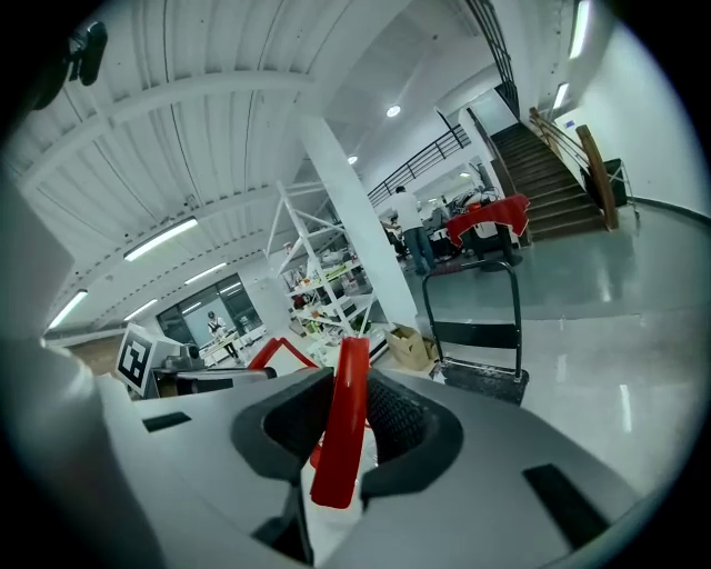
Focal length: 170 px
Input: Give me the range from the camera to the point at x=471, y=380. Use meters. No need to be exact. Return JSON.
Output: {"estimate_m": 0.8}
Input: Estimate depth: the point at x=222, y=265. Use meters. No need to be exact. Return JSON.
Output: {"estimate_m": 3.9}
Input: Please give distance of the point at x=222, y=265 from the point at x=316, y=202. Use meters. No need to be exact. Return JSON.
Output: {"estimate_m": 3.7}
Input: In terms of distance to the camera, which is greater: the point at x=241, y=293 or the point at x=408, y=299? Return JSON.
Output: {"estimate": "point at x=241, y=293"}
Input: Let me know the depth of the point at x=316, y=202. Use meters. No need to be exact. Return JSON.
Output: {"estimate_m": 1.8}
